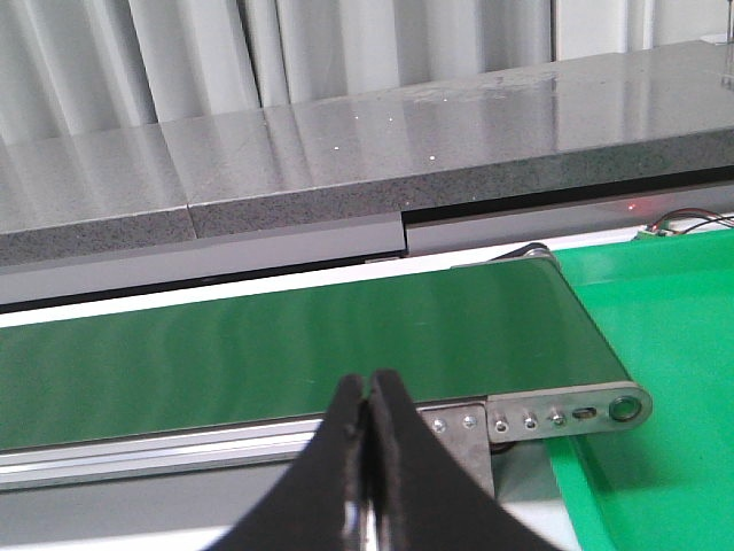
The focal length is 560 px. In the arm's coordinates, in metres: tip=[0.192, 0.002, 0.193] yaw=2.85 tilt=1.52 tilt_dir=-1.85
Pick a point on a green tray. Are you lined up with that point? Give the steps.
Green tray: pixel (665, 346)
Going straight down, the gripper lands: below the image
Gap right in the image ≈ 0.192 m
Gap up in the image ≈ 0.264 m
Image right, in the arm's axes = (cos(yaw), sin(yaw)) = (cos(2.85), sin(2.85)) = (-0.958, 0.287)
Image up, in the arm's axes = (-sin(yaw), cos(yaw)) = (-0.287, -0.958)
Move = gap right × image right + gap up × image up = 0.192 × (-0.958, 0.287) + 0.264 × (-0.287, -0.958) = (-0.260, -0.198) m
New position = tip + move = (0.192, 0.002) + (-0.260, -0.198) = (-0.068, -0.196) m
Length of the move = √((-0.260)² + (-0.198)²) = 0.327 m
Lined up (within 0.02 m)? 0.327 ≥ 0.02, so no
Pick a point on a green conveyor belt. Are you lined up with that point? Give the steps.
Green conveyor belt: pixel (288, 346)
Going straight down, the gripper lands: below the image
Gap right in the image ≈ -0.070 m
Gap up in the image ≈ 0.223 m
Image right, in the arm's axes = (cos(yaw), sin(yaw)) = (cos(2.85), sin(2.85)) = (-0.958, 0.287)
Image up, in the arm's axes = (-sin(yaw), cos(yaw)) = (-0.287, -0.958)
Move = gap right × image right + gap up × image up = -0.070 × (-0.958, 0.287) + 0.223 × (-0.287, -0.958) = (0.003, -0.234) m
New position = tip + move = (0.192, 0.002) + (0.003, -0.234) = (0.195, -0.232) m
Length of the move = √(0.003² + (-0.234)²) = 0.234 m
Lined up (within 0.02 m)? 0.234 ≥ 0.02, so no
